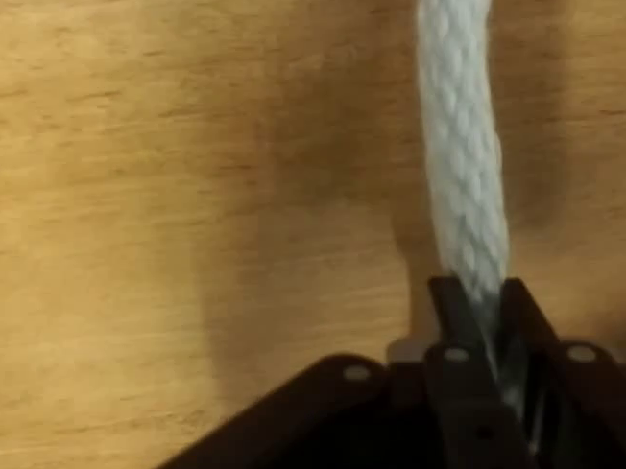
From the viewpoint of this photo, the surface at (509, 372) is 14.8 cm away.
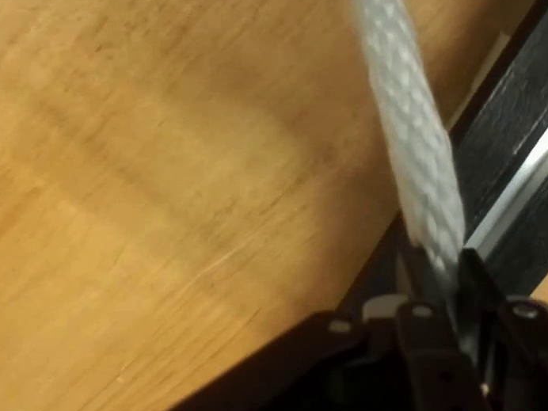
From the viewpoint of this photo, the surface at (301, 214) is 28.1 cm away.
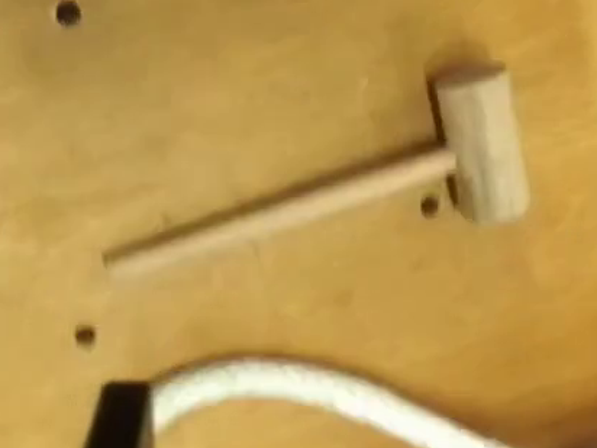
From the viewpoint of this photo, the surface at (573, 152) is 47.8 cm away.
